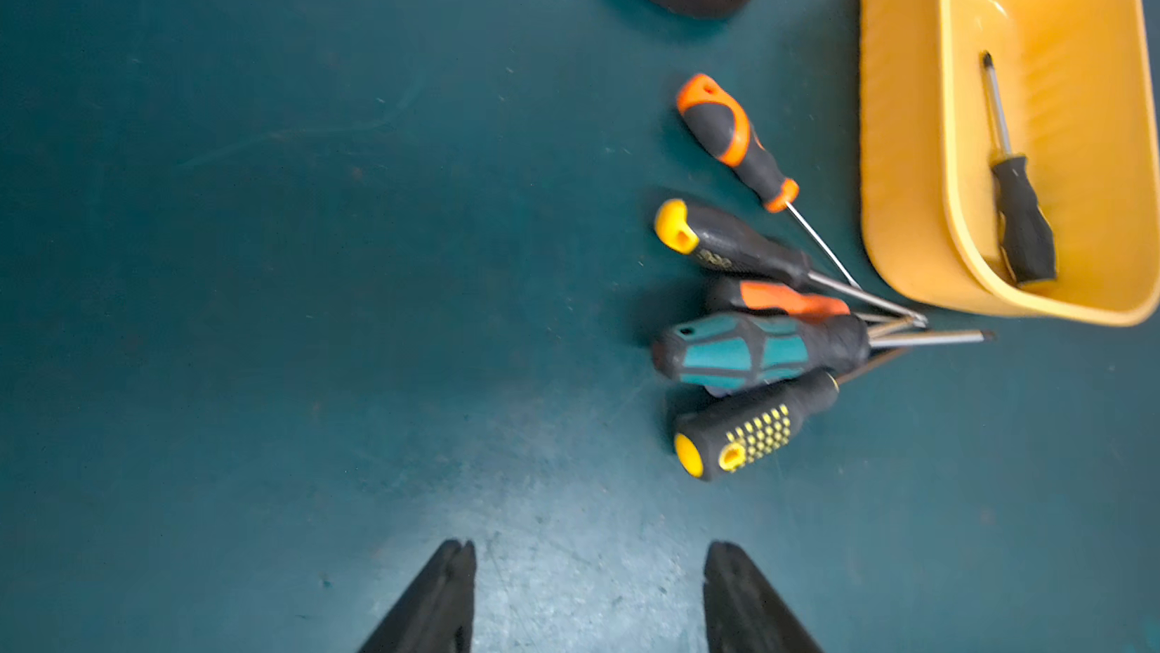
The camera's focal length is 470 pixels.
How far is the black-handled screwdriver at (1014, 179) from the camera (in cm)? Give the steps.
Real size: about 15.6 cm
Opposite edges: (989, 53), (1035, 282)
Apparent size = sqrt((1035 - 989)^2 + (282 - 53)^2) = 234 px
Distance = focal length * real size / apparent size = 470 * 15.6 / 234 = 31.3 cm
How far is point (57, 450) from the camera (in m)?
0.167
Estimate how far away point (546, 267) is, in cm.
22.5
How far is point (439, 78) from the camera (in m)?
0.222
